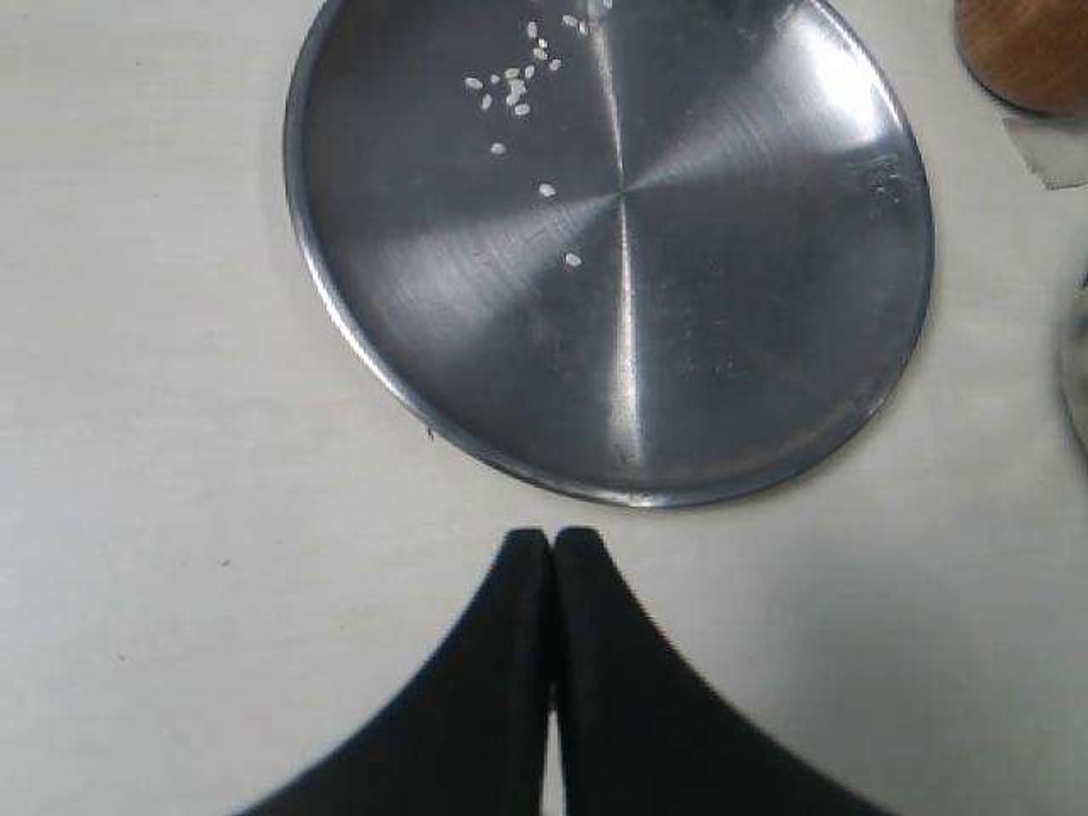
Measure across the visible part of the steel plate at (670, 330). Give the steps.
True span ~ 19.6 cm
Opposite edges: (305, 253), (932, 253)
Span in the image = 932 - 305 = 627 px
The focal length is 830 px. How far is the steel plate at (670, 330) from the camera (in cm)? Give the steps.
Depth = focal length * true span / span in the image = 830 * 19.6 / 627 = 25.9 cm
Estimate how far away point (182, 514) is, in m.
0.208
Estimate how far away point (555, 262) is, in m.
0.249
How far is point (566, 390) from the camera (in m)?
0.237
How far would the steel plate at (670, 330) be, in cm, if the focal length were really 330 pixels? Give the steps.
Depth = focal length * true span / span in the image = 330 * 19.6 / 627 = 10.3 cm
